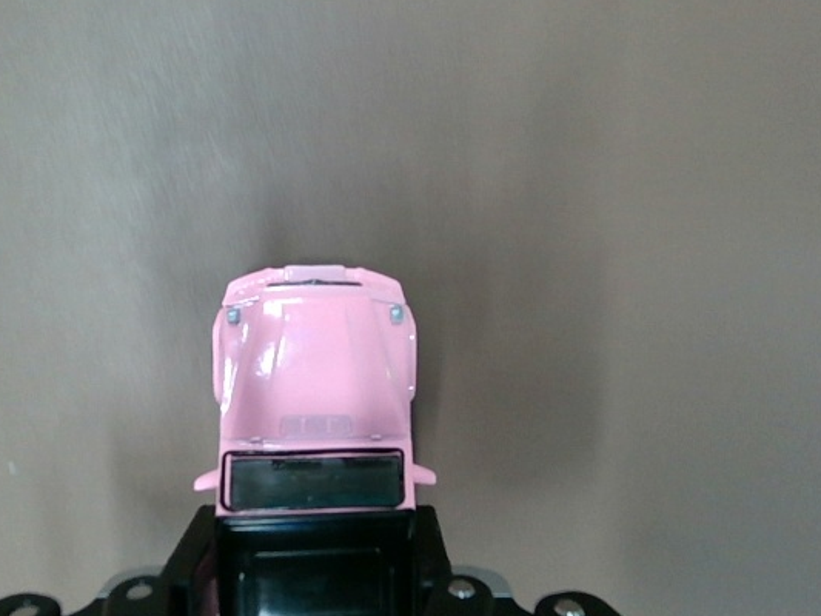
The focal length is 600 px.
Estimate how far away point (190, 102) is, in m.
0.161
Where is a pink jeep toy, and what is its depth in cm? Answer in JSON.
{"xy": [314, 341], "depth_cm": 14.1}
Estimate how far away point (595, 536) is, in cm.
18.9
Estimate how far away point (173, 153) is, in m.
0.163
